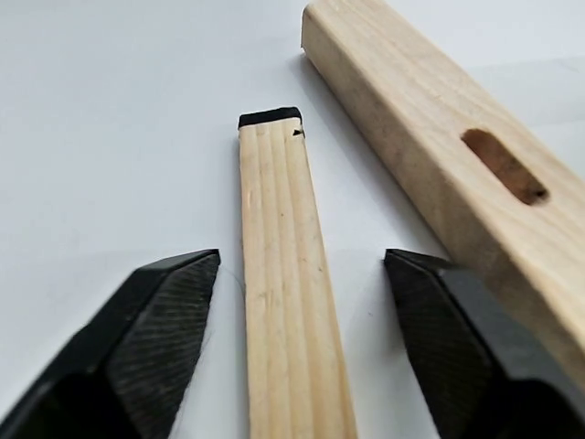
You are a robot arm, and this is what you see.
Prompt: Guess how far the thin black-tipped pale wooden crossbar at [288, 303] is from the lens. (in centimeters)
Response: ~8.3 cm

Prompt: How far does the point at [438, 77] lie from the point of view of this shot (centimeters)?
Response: ~11.3 cm

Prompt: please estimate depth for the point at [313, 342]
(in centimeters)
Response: ~7.7 cm

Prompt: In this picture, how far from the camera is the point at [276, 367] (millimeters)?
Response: ~75 mm

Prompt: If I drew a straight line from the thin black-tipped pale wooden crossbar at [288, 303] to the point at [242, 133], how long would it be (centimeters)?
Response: ~7.5 cm

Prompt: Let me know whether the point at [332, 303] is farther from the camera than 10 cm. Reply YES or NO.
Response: NO

